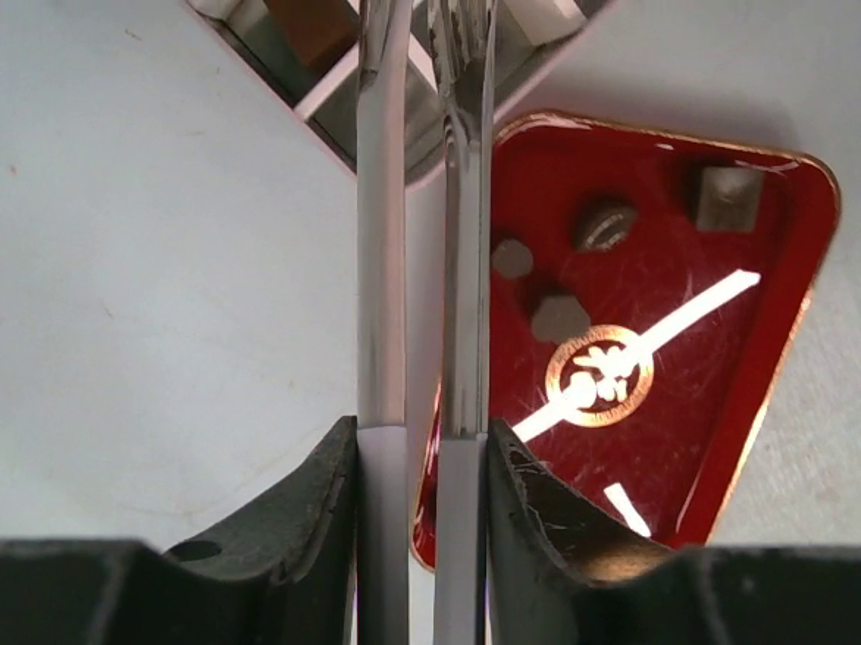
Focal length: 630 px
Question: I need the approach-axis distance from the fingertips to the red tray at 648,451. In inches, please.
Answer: 3.8 inches.

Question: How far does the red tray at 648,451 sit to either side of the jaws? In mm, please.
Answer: 119 millimetres right.

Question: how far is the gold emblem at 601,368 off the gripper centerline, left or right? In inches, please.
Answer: 3.4 inches right.

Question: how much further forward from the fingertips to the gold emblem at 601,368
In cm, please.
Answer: 11.7 centimetres.

